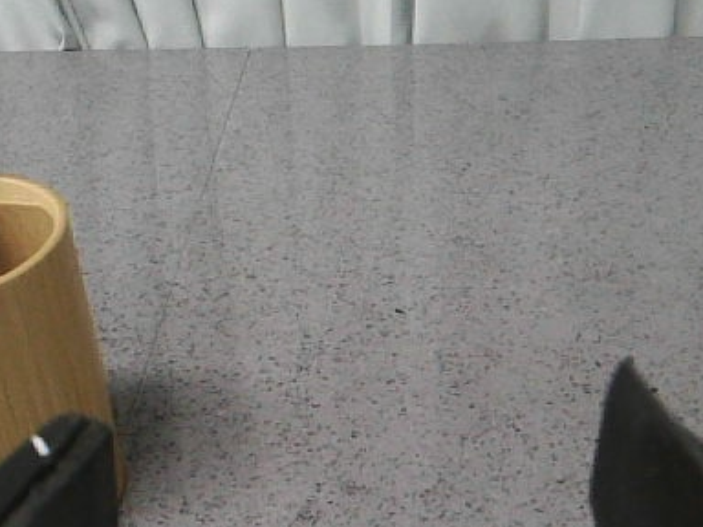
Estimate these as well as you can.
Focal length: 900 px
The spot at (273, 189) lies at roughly 0.571 metres from the camera.
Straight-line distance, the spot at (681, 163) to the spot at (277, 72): 0.317 metres.
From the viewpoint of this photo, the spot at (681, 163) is 0.581 metres away.
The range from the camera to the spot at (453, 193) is 0.560 metres.
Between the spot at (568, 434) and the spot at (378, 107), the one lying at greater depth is the spot at (378, 107).
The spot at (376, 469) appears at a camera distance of 0.381 metres.
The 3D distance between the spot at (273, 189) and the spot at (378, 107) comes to 0.133 metres.
